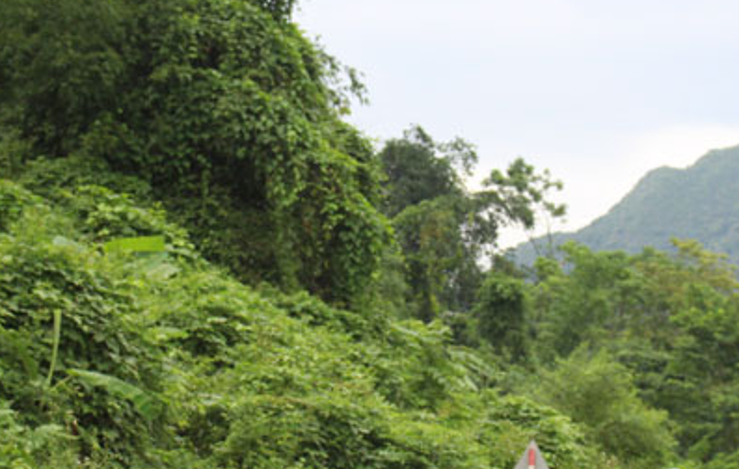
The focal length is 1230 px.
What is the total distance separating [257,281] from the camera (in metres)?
28.8

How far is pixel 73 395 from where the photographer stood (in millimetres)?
14974

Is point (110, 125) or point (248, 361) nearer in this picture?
point (248, 361)

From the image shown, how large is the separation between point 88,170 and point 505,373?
21.8 metres

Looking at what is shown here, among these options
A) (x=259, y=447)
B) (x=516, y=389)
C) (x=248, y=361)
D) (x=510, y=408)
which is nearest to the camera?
(x=259, y=447)

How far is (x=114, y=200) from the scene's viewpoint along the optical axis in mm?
26336

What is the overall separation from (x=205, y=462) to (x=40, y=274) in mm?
3348

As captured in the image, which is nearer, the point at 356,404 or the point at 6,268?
the point at 6,268

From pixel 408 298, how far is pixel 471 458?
31.5 meters

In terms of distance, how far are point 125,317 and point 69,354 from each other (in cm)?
104

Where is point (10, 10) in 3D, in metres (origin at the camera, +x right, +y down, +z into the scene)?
(-8.12, -5.07, 27.90)

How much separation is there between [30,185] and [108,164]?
86.9 inches

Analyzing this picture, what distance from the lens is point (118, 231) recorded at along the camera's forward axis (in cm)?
2531

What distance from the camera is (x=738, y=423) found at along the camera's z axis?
2243 inches

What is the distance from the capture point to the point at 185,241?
26179 mm

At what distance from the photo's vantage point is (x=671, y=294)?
232 feet

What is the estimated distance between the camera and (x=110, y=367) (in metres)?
15.7

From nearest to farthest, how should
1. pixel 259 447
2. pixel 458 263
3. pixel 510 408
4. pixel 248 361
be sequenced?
pixel 259 447, pixel 248 361, pixel 510 408, pixel 458 263

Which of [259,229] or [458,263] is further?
[458,263]

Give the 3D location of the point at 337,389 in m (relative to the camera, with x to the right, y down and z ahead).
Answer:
(-0.51, 2.52, 19.95)

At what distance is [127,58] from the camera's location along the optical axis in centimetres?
2910

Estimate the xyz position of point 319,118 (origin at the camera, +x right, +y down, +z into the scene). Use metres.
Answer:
(-1.30, -2.99, 31.91)

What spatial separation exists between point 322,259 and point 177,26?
6.52m
